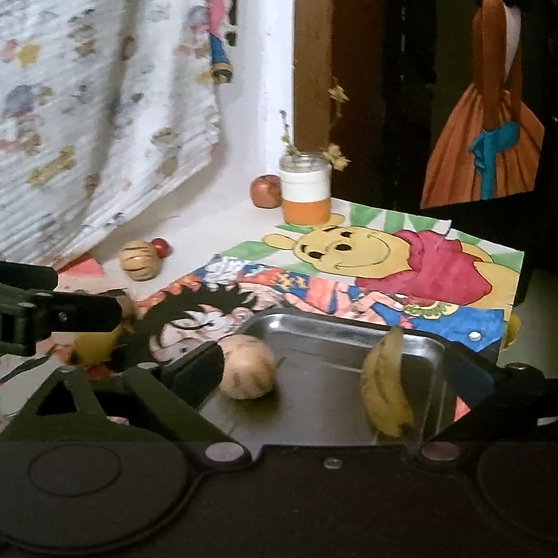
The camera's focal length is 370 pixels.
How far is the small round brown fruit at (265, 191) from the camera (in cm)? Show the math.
Actual size ≈ 6.1 cm
Edge pixels: (265, 175), (265, 208)
Apparent size = 208 - 175 = 33 px
Depth = focal length × actual size / apparent size = 370 × 6.1 / 33 = 68.4 cm
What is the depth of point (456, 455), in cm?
5.4
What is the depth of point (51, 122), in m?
0.325
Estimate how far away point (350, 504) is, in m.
0.044
